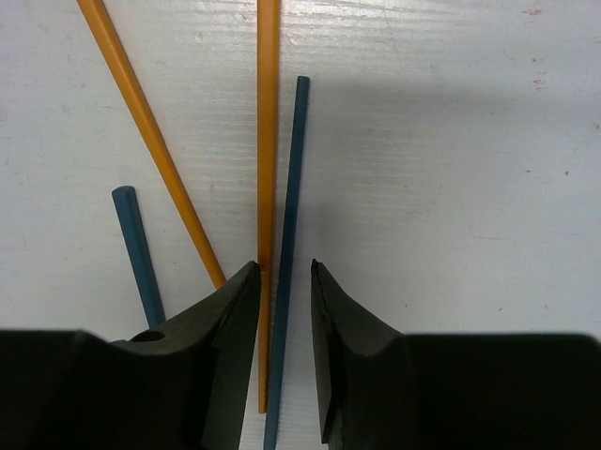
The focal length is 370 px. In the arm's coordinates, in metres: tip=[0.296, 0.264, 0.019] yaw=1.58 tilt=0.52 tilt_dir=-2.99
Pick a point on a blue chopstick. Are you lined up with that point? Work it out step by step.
Blue chopstick: pixel (301, 103)
Where the gripper would land: (287, 263)
Error right in the picture ≈ 0.006 m
Error up in the picture ≈ 0.064 m
Picture right, in the arm's axes = (cos(yaw), sin(yaw)) = (cos(1.58), sin(1.58)) = (-0.009, 1.000)
Picture up, in the arm's axes = (-sin(yaw), cos(yaw)) = (-1.000, -0.009)
Move = error right × picture right + error up × picture up = 0.006 × (-0.009, 1.000) + 0.064 × (-1.000, -0.009) = (-0.064, 0.005) m
Goal = tip + move = (0.296, 0.264) + (-0.064, 0.005) = (0.232, 0.269) m
Distance to move = √((-0.064)² + 0.005²) = 0.064 m
Lined up (within 0.02 m)? 0.064 ≥ 0.02, so no
